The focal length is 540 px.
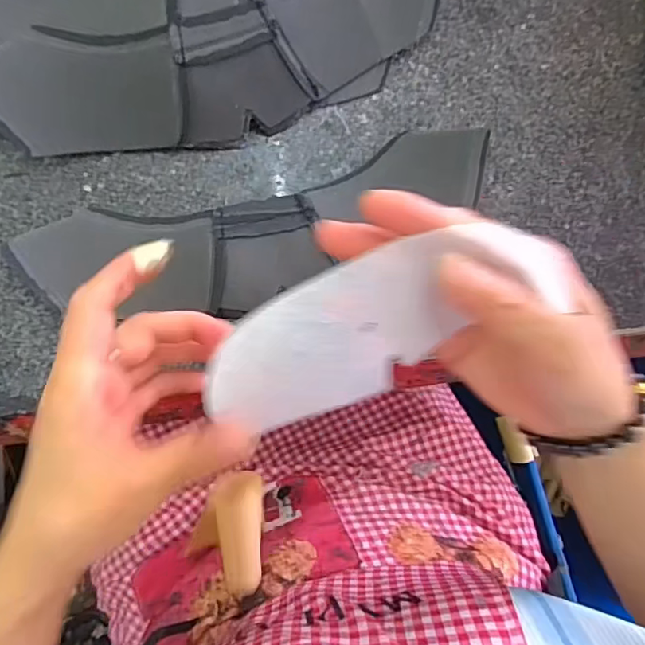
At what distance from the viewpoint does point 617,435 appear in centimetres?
24.0

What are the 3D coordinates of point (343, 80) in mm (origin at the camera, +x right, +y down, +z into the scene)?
(15, -166, 373)

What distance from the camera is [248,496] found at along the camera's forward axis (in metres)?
0.366

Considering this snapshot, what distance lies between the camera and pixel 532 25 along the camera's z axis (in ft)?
1.317

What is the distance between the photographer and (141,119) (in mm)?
348

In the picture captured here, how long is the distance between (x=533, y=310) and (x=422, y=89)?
24.0 centimetres

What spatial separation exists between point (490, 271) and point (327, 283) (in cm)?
6.4

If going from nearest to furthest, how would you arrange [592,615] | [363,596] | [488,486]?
[592,615] → [363,596] → [488,486]

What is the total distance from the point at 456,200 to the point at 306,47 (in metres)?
0.142

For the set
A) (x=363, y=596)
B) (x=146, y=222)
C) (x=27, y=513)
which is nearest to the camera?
(x=27, y=513)

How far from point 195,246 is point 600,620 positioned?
29.8cm

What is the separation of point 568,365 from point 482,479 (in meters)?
0.284

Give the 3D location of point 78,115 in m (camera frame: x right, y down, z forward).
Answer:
(-0.153, -0.130, 0.340)

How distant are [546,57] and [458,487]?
338 millimetres

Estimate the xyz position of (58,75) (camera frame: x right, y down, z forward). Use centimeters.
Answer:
(-15.9, -14.9, 32.6)

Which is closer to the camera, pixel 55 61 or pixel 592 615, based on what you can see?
pixel 592 615

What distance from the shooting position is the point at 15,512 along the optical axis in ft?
0.738

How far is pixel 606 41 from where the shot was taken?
406mm

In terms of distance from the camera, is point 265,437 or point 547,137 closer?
point 547,137

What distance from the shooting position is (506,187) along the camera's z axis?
0.385 m

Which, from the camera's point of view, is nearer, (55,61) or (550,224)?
(55,61)

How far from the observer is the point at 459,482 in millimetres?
453

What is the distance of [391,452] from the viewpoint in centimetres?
46.9
